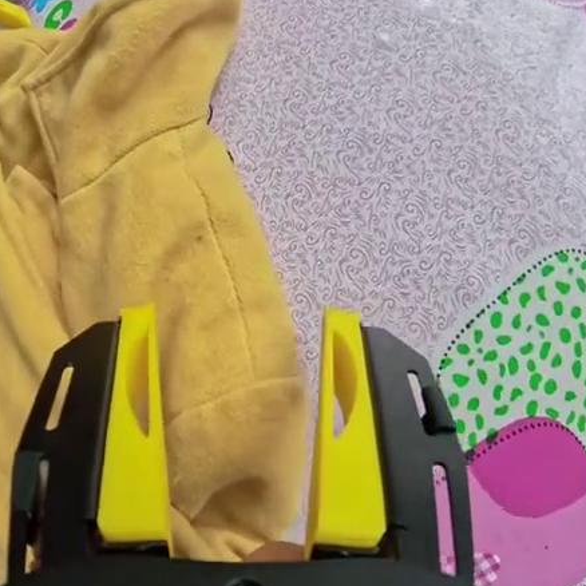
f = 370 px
In camera coordinates, point (130, 103) has a depth of 20.3 centimeters.
The distance between the camera and point (507, 553) comes out to 18.7 centimeters.
Point (145, 26) appears at a camera distance of 18.6 centimeters.
Point (419, 179) sits 21.5 centimeters from the camera.
When point (162, 2) and point (431, 42) are compared by camera distance, the farther is point (431, 42).
